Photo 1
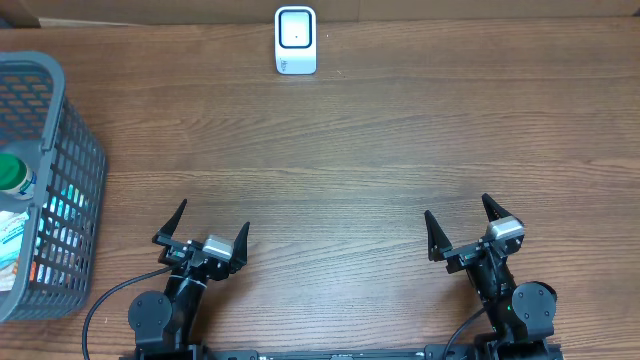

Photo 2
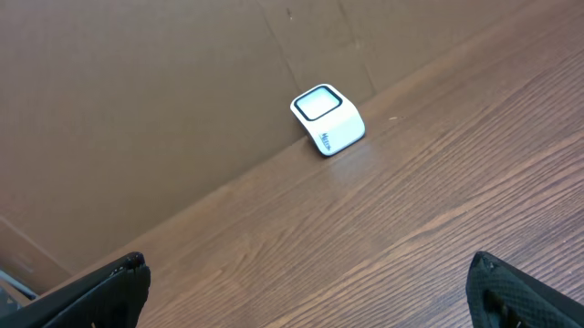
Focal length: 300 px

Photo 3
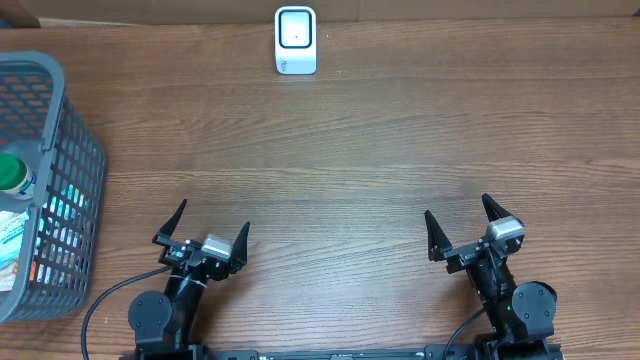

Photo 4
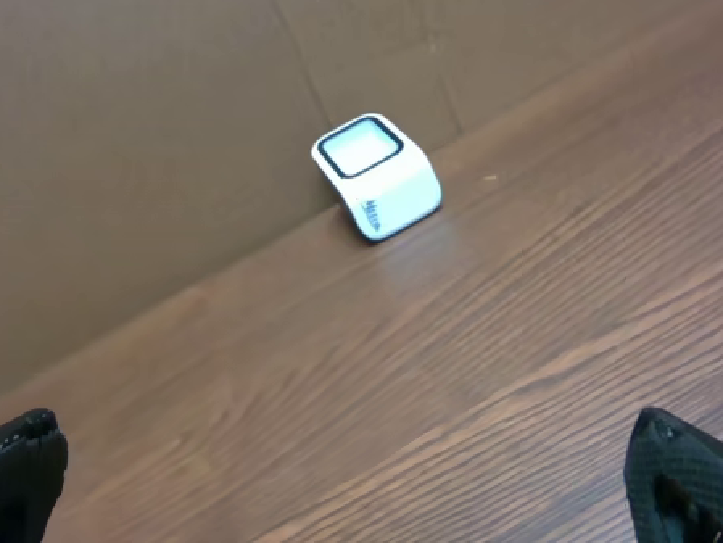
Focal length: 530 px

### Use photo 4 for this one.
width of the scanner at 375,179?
approximately 9.1 centimetres

